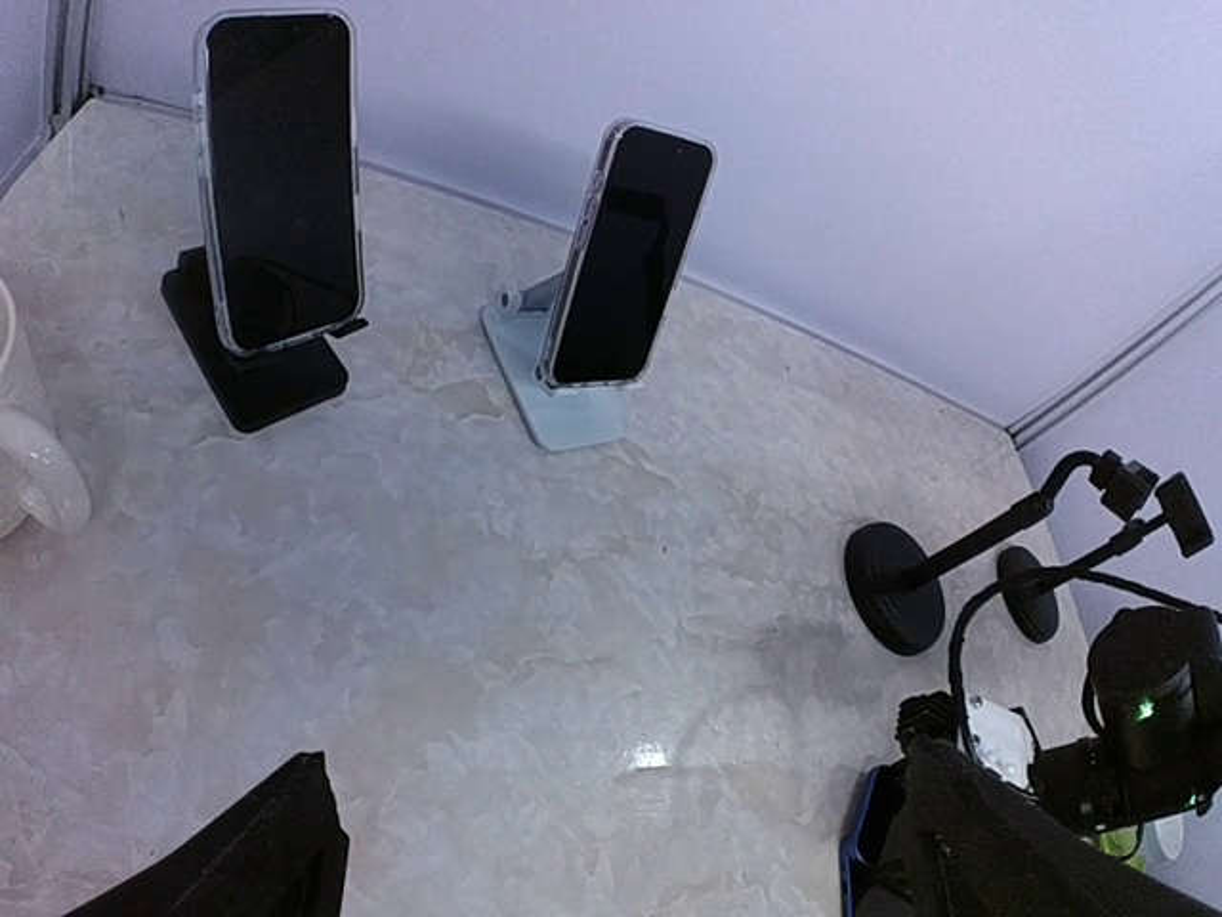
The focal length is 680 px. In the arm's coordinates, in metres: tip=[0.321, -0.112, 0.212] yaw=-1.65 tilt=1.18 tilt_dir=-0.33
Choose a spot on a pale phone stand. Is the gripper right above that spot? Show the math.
Pale phone stand: pixel (566, 419)
Spot straight below the gripper: (368, 846)
Offset right in the picture ≈ 0.080 m
Offset up in the picture ≈ 0.251 m
Picture right, in the arm's axes = (cos(yaw), sin(yaw)) = (cos(-1.65), sin(-1.65)) = (-0.079, -0.997)
Picture up, in the arm's axes = (-sin(yaw), cos(yaw)) = (0.997, -0.079)
Move = offset right · picture right + offset up · picture up = 0.080 · (-0.079, -0.997) + 0.251 · (0.997, -0.079) = (0.244, -0.100) m
Target = tip + move = (0.321, -0.112) + (0.244, -0.100) = (0.565, -0.212) m
Length of the move = √(0.244² + (-0.100)²) = 0.264 m
Lined up (within 0.02 m)? 0.264 ≥ 0.02, so no
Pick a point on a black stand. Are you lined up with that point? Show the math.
Black stand: pixel (260, 390)
Spot straight below the gripper: (368, 846)
Offset right in the picture ≈ -0.093 m
Offset up in the picture ≈ 0.202 m
Picture right, in the arm's axes = (cos(yaw), sin(yaw)) = (cos(-1.65), sin(-1.65)) = (-0.079, -0.997)
Picture up, in the arm's axes = (-sin(yaw), cos(yaw)) = (0.997, -0.079)
Move = offset right · picture right + offset up · picture up = -0.093 · (-0.079, -0.997) + 0.202 · (0.997, -0.079) = (0.209, 0.077) m
Target = tip + move = (0.321, -0.112) + (0.209, 0.077) = (0.530, -0.035) m
Length of the move = √(0.209² + 0.077²) = 0.223 m
Lined up (within 0.02 m)? 0.223 ≥ 0.02, so no
